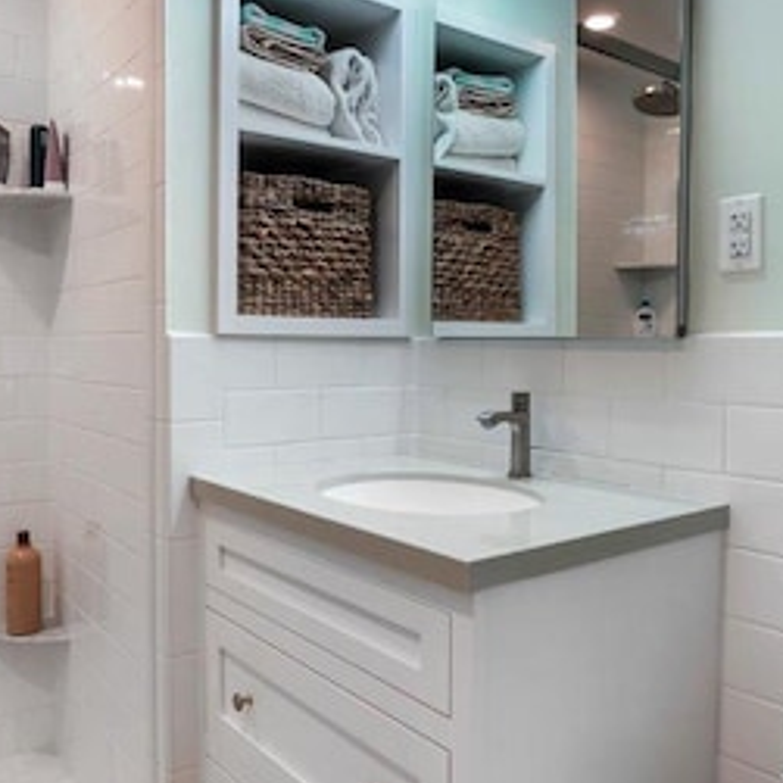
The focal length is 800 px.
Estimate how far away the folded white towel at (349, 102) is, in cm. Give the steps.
Edges: (346, 47), (362, 143)
Physical span ≈ 21.3 cm
Span in pixels = √((362 - 346)² + (143 - 47)²) = 97 px
Depth = focal length · physical span / span in pixels = 800 · 21.3 / 97 = 175.7 cm
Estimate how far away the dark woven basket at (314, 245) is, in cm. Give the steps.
Edges: (306, 175), (306, 317)
Physical span ≈ 30.1 cm
Span in pixels = 317 - 175 = 142 px
Depth = focal length · physical span / span in pixels = 800 · 30.1 / 142 = 169.6 cm
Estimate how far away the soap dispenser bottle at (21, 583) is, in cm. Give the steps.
Edges: (21, 529), (24, 637)
Physical span ≈ 28.1 cm
Span in pixels = √((24 - 21)² + (637 - 529)²) = 108 px
Depth = focal length · physical span / span in pixels = 800 · 28.1 / 108 = 208.1 cm
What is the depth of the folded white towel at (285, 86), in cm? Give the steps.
Edges: (237, 75), (335, 106)
Physical span ≈ 21.1 cm
Span in pixels = √((335 - 237)² + (106 - 75)²) = 103 px
Depth = focal length · physical span / span in pixels = 800 · 21.1 / 103 = 163.9 cm
